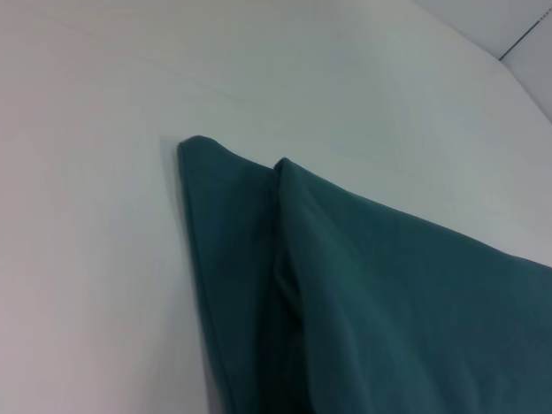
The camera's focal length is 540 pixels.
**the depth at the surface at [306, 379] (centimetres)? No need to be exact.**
23 cm

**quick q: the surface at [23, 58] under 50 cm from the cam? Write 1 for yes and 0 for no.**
1

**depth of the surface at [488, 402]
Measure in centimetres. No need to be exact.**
31 cm

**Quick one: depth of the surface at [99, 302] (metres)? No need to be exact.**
0.21 m

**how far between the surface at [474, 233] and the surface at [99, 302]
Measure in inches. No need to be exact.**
14 in

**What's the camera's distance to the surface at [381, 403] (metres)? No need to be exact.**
0.25 m

